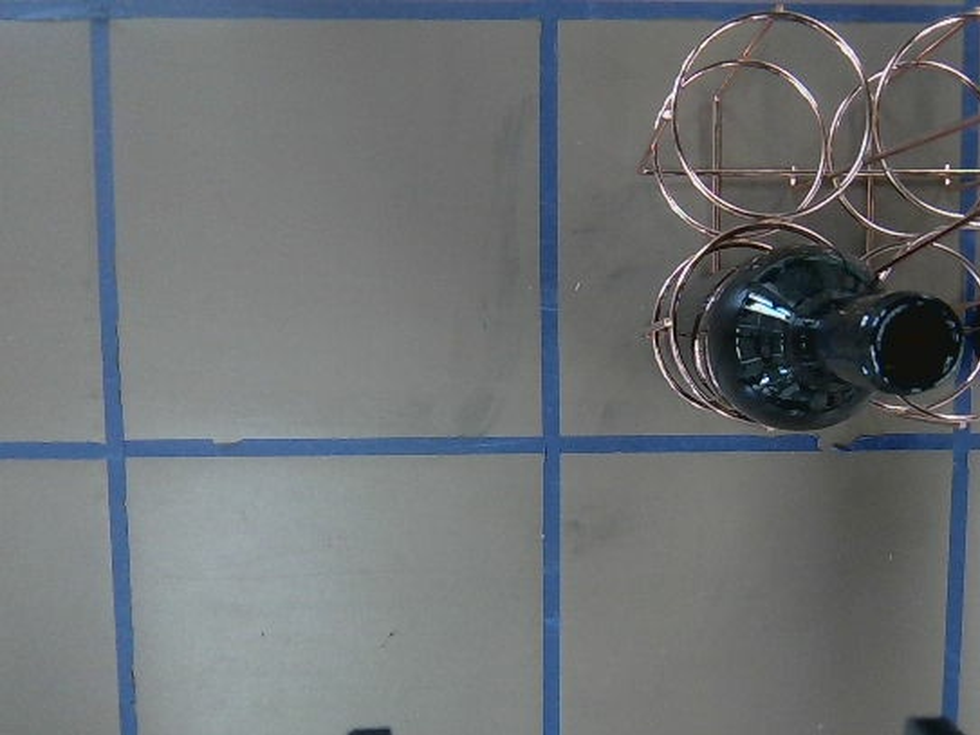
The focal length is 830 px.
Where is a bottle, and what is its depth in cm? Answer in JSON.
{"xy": [796, 334], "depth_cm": 29.2}
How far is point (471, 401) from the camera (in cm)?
47.2
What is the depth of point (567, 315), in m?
0.470
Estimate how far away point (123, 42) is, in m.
0.449
